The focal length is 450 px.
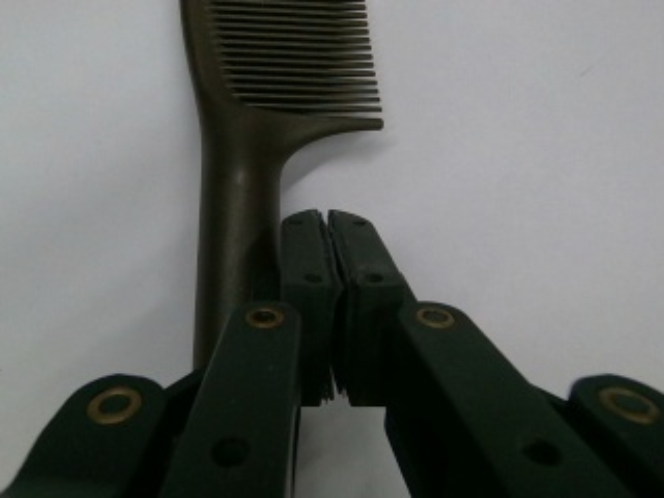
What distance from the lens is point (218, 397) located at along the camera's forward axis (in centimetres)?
5.3

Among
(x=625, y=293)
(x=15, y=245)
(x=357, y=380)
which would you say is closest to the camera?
(x=357, y=380)

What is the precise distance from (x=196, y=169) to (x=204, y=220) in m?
0.027

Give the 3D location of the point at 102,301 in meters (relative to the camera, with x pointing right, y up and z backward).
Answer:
(-0.053, -0.012, -0.100)

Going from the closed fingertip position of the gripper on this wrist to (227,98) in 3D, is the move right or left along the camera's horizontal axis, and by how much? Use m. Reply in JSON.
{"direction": "left", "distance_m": 0.022}

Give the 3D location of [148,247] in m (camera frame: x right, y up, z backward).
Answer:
(-0.044, 0.000, -0.104)

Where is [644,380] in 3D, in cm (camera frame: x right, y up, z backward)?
(7.5, -3.2, -11.6)

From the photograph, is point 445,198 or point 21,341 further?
point 445,198

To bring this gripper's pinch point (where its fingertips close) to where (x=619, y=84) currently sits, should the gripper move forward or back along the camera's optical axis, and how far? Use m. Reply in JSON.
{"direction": "forward", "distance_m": 0.021}

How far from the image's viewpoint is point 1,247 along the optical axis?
9.9 centimetres

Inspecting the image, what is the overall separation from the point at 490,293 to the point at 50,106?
0.120 m

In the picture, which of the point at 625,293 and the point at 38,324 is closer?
the point at 38,324

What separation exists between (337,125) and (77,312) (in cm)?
7.4

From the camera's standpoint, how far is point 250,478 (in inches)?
1.71

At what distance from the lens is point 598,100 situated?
0.132 m

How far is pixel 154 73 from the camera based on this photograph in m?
0.114

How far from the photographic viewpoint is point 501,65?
0.425ft

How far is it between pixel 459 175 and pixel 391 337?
6.2 cm

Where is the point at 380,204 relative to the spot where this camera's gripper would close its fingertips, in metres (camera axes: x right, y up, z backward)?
(0.012, 0.018, -0.002)

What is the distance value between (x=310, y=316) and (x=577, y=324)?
3.00 inches

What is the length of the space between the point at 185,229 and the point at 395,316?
58mm

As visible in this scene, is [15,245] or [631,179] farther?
[631,179]

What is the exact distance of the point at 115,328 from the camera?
0.099m

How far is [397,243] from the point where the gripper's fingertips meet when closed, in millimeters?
18

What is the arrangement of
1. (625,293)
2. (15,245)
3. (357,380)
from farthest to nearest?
(625,293) > (15,245) > (357,380)

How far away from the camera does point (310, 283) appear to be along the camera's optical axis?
75mm

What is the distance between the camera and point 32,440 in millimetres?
92
